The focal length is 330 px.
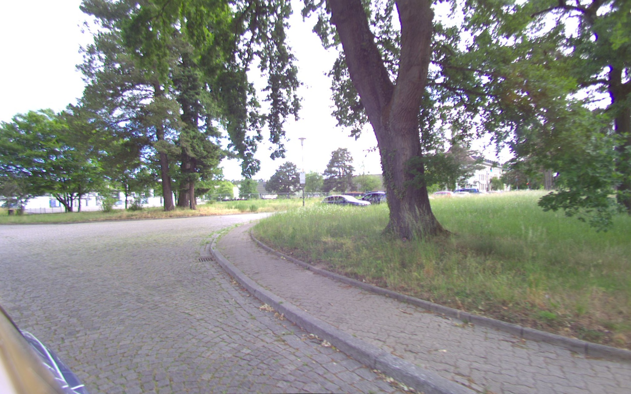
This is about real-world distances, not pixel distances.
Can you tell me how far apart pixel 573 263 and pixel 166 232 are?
49.8 ft

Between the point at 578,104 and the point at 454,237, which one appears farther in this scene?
the point at 454,237

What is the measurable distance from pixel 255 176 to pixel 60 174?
1264 inches

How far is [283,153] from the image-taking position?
12813mm

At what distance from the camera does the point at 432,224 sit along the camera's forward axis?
814 cm

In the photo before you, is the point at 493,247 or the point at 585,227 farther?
the point at 585,227

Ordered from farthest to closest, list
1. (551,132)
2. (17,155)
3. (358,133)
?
(17,155) → (358,133) → (551,132)

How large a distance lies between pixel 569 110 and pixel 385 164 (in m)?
3.78

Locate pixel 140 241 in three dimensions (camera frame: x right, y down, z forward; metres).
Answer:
(-6.43, 1.68, 12.37)

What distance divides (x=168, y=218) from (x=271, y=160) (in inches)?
706

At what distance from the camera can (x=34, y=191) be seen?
33.8 meters

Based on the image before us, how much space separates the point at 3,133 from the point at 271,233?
38767 millimetres

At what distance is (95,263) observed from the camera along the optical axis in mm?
7881

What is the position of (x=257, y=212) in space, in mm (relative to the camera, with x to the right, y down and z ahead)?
(-5154, 1578, 31771)

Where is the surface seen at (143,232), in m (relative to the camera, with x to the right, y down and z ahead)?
(-7.96, 1.73, 15.65)

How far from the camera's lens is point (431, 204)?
8362mm

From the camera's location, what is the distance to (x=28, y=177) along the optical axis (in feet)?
118

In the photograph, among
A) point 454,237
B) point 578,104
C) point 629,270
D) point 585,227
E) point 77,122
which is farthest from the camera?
point 77,122

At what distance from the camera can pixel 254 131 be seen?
534 inches

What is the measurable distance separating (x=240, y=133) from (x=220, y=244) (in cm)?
427

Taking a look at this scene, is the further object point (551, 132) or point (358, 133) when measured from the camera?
point (358, 133)

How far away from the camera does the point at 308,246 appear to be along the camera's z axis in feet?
26.0

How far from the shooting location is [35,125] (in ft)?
114
